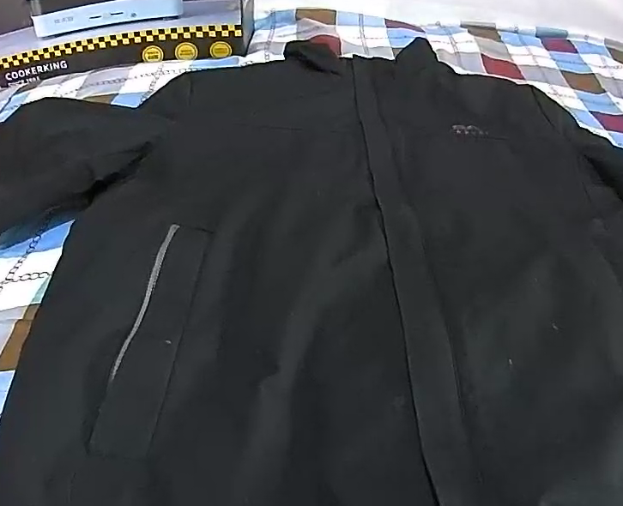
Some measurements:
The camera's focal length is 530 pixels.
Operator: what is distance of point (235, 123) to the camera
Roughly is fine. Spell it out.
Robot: Five hundred twenty-one millimetres.
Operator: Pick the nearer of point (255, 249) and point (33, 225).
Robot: Point (255, 249).
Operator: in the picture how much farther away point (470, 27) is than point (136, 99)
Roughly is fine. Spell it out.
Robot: Two hundred forty-nine millimetres.
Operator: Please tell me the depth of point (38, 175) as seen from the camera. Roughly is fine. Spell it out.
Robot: Four hundred forty-one millimetres.
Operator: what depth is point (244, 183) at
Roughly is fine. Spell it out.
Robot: Four hundred twenty-six millimetres.
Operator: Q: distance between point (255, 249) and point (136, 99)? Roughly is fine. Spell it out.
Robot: Four hundred thirty-seven millimetres.
